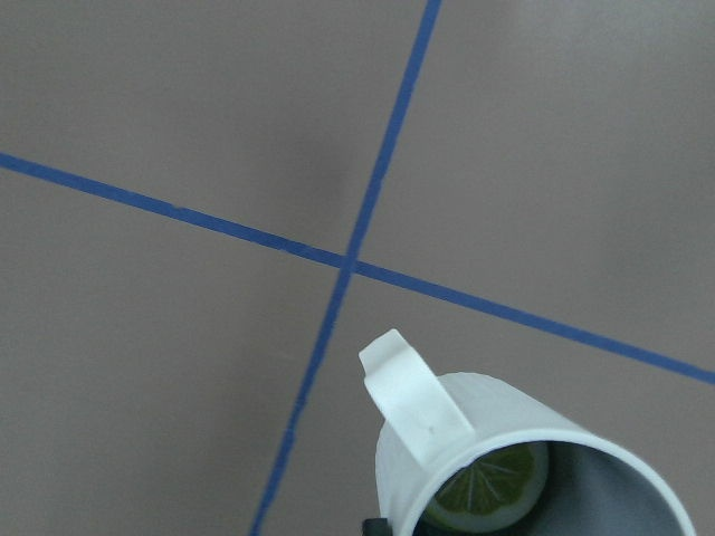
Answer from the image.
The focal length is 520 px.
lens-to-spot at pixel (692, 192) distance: 16.0 inches
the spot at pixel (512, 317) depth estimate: 16.0 inches
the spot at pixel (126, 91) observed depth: 14.4 inches
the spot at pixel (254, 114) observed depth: 14.7 inches
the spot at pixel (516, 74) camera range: 15.1 inches
